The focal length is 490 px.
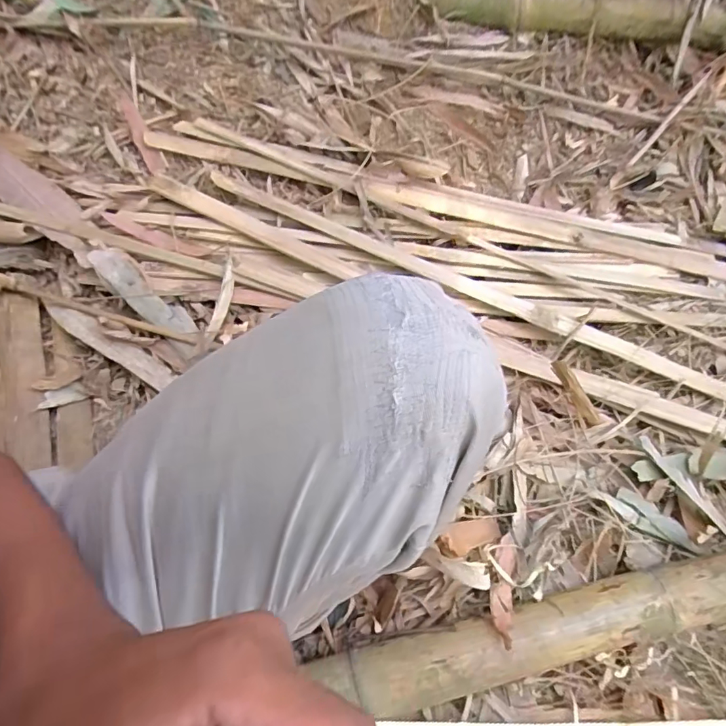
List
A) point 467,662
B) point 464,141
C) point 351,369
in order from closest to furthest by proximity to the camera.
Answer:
point 351,369, point 467,662, point 464,141

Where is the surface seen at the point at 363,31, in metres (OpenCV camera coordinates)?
(0.001, -0.558, 0.801)

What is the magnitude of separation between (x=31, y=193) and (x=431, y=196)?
541mm

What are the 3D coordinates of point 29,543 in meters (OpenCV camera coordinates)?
(-0.167, 0.090, 0.250)

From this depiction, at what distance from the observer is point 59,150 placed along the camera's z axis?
67.5cm

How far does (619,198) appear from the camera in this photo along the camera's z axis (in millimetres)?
797

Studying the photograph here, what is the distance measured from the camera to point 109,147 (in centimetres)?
68.4

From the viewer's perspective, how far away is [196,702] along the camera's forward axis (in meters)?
0.145

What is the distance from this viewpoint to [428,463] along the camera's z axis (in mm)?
219

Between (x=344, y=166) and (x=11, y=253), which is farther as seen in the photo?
(x=344, y=166)

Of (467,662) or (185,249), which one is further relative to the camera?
(185,249)

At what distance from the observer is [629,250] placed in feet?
2.490

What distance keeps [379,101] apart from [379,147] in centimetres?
8.8

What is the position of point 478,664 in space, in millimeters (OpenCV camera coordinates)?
(113, 292, 490)

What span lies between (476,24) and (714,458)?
0.760 meters

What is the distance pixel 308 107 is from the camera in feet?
2.527

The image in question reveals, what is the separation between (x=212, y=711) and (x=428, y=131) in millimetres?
829

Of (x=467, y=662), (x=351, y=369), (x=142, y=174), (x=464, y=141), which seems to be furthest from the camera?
(x=464, y=141)

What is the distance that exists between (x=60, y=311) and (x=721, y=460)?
2.734 feet

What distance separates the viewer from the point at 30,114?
67.5cm

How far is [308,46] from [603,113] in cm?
50.9

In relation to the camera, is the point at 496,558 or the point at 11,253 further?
the point at 11,253

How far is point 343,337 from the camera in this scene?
0.224m
